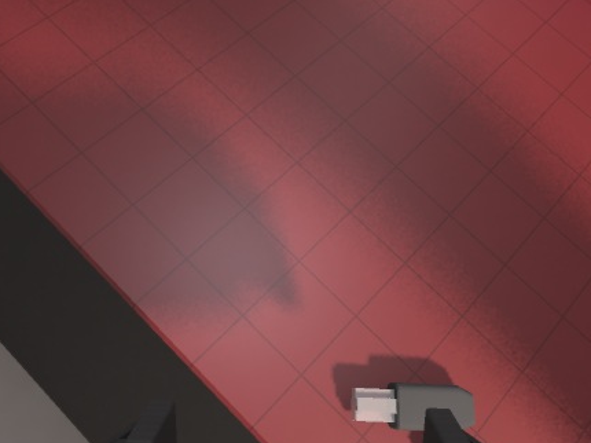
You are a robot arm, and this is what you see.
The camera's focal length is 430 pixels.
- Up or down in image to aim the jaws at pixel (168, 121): up
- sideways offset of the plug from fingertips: right 0.041 m
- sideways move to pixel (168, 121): left 0.060 m
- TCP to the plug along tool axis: 0.044 m
